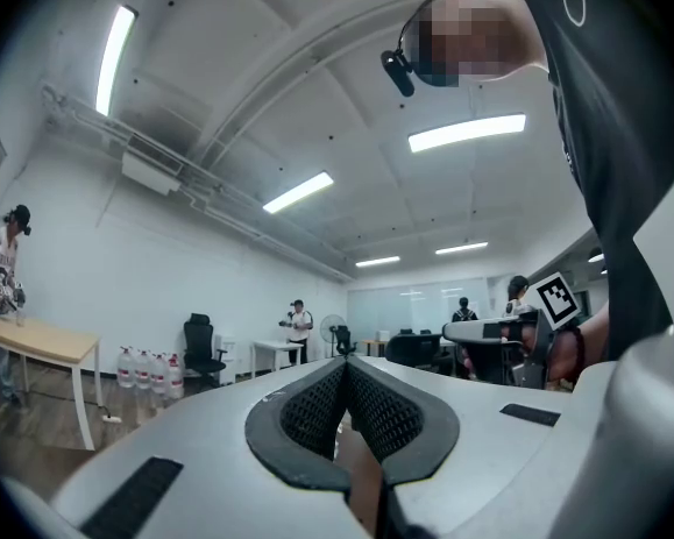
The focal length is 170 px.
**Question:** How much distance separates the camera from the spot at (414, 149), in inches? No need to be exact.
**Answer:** About 59 in

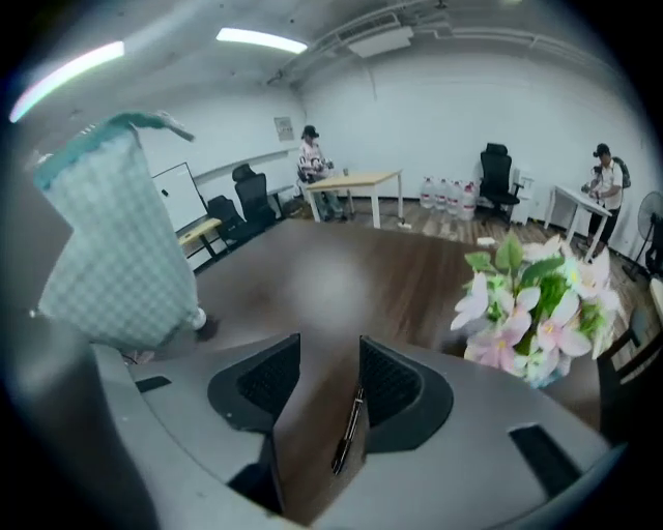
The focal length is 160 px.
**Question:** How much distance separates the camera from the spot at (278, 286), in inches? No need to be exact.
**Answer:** About 16 in

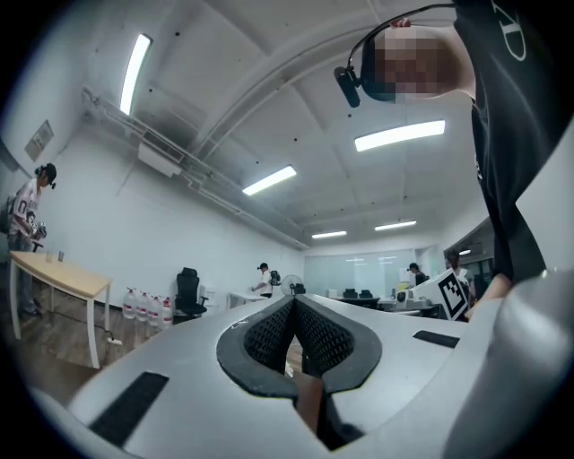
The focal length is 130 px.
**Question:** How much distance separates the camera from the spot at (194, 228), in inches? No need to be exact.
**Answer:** About 109 in

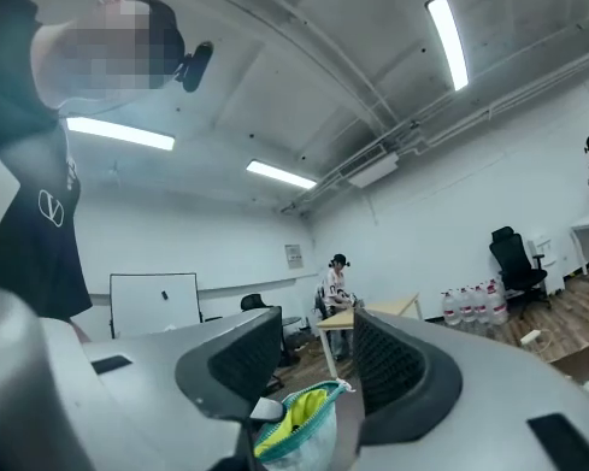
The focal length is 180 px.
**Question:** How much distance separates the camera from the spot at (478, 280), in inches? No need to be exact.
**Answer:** About 76 in

